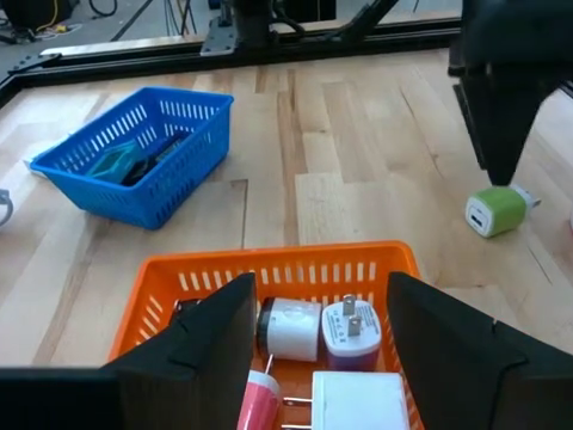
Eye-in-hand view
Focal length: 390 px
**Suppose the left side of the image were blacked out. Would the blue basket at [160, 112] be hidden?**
Yes

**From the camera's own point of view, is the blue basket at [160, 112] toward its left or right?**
Left

